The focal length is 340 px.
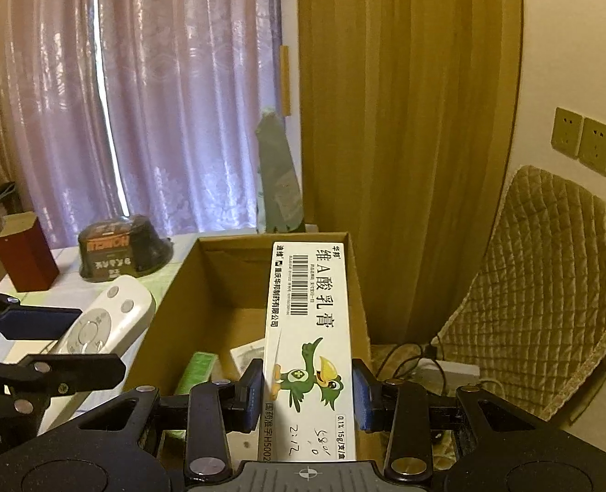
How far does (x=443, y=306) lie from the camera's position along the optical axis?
0.94 metres

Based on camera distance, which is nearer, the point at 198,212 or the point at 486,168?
the point at 486,168

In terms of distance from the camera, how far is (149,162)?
1455mm

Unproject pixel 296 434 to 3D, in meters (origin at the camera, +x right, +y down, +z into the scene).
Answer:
(-0.002, 0.065, 0.107)

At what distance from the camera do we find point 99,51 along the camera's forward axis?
1.14 metres

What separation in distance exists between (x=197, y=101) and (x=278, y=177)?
41.57 inches

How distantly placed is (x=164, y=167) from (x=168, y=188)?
99mm

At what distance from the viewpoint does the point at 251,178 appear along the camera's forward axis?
1536mm

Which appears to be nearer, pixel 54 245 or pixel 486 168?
pixel 486 168

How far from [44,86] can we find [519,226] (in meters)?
1.88

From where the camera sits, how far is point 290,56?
80.5 cm

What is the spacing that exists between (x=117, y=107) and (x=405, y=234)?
1334mm

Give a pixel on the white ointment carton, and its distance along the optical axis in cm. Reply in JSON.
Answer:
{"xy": [308, 348], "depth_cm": 13.0}

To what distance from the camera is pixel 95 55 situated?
3.721 feet

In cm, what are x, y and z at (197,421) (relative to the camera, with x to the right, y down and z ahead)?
(-2.5, 4.0, 6.9)

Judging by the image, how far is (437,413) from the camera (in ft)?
0.26

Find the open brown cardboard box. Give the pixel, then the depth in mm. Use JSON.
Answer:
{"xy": [235, 316], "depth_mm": 503}

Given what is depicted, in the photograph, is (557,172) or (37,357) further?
(557,172)

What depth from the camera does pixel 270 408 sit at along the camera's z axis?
4.48 inches
